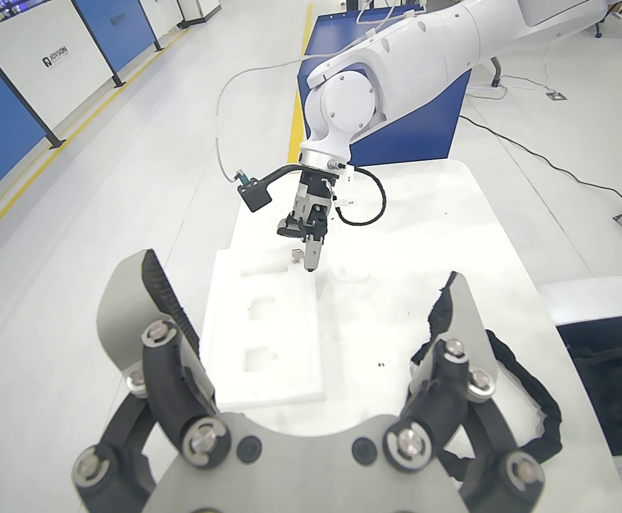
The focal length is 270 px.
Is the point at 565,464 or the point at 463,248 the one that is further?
the point at 463,248

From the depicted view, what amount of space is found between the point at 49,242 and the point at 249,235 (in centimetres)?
191.0

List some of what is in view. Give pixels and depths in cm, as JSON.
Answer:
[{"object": "blue cabinet", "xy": [414, 135], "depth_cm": 73.0}, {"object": "table", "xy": [385, 288], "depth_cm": 51.0}]

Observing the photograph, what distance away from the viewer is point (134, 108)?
112.88 inches

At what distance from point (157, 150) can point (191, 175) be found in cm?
60.1

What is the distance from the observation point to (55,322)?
1.293 meters

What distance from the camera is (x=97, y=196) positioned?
1943mm

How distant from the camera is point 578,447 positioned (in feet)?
1.040

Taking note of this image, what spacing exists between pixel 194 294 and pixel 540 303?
4.221 feet

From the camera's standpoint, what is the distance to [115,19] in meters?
3.336

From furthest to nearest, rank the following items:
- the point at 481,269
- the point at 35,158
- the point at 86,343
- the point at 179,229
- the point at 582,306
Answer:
the point at 35,158, the point at 179,229, the point at 86,343, the point at 582,306, the point at 481,269

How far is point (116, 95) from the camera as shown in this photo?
324.9 cm

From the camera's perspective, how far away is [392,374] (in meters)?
0.414

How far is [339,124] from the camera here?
1.183 feet

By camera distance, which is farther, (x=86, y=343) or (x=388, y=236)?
(x=86, y=343)

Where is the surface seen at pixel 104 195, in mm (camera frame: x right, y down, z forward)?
(-1518, -447, 1929)

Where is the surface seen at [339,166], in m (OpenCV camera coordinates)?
(0.041, -0.130, 0.392)

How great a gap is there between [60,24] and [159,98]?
1322 millimetres
